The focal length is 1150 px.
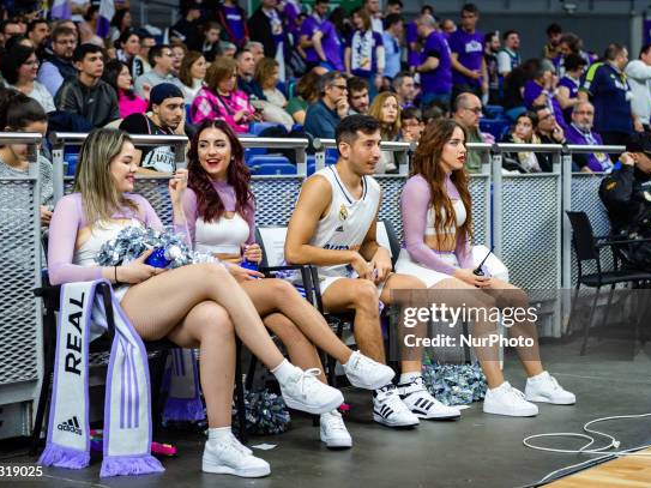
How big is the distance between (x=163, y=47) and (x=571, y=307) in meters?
3.86

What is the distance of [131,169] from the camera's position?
5.04 m

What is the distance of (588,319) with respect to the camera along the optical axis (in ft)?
26.9

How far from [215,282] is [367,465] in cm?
97

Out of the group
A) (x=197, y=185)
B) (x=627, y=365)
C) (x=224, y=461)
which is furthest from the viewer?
(x=627, y=365)

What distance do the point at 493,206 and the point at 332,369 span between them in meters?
2.42

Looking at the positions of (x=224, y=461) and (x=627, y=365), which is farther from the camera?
(x=627, y=365)

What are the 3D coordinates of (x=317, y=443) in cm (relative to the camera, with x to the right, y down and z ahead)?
(-4, 88, 510)

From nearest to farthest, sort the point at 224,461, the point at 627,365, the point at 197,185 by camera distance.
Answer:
the point at 224,461 < the point at 197,185 < the point at 627,365

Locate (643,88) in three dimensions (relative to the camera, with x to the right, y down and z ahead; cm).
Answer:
(357, -175, 1296)

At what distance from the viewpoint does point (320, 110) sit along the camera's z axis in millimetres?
8281

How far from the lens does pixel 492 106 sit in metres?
13.8

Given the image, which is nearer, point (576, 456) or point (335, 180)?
point (576, 456)

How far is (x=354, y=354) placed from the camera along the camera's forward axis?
5129 millimetres

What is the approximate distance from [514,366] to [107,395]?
128 inches

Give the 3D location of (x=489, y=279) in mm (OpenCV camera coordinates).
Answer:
(866, 190, 6079)

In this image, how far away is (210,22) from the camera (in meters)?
11.6

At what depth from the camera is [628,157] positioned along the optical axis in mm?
8550

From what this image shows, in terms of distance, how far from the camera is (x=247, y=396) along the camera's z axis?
535cm

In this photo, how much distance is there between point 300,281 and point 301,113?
417cm

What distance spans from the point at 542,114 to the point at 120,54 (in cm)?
396

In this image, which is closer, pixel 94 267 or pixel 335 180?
pixel 94 267

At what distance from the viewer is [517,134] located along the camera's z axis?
954cm
